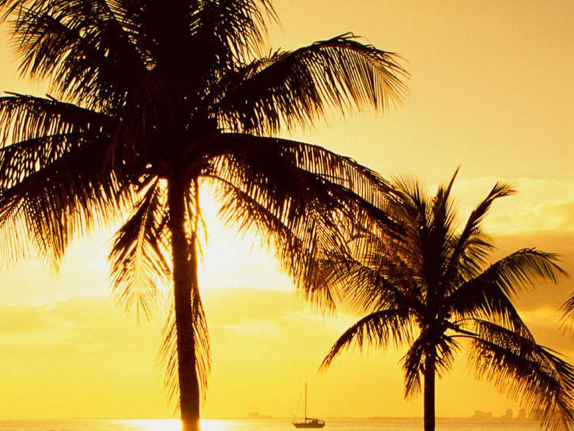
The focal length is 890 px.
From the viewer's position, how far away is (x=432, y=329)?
2001cm

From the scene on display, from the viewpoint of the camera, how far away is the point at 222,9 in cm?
1325

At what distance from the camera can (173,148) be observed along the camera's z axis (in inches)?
512

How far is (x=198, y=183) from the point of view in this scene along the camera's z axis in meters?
13.8

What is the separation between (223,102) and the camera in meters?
13.2

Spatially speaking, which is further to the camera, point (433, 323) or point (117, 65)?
point (433, 323)

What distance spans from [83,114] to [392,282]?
9203 mm

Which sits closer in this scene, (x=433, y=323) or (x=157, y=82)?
(x=157, y=82)

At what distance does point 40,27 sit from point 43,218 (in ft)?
9.34

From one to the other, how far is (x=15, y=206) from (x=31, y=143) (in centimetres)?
97

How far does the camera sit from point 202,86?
1319 centimetres

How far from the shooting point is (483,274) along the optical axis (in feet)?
65.4

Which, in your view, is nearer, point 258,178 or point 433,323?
point 258,178

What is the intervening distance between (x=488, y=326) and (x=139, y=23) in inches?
415

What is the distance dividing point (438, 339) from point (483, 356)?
1049mm

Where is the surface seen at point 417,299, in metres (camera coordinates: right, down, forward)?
(2.89, 1.84, 20.16)

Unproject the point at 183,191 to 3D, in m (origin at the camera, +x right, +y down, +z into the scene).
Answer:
(-1.58, -0.37, 13.43)

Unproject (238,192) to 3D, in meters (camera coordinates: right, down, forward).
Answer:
(-0.76, -0.37, 13.75)

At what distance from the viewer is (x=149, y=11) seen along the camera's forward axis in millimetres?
13045

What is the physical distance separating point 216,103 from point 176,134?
0.86 m

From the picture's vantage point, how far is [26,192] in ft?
41.1
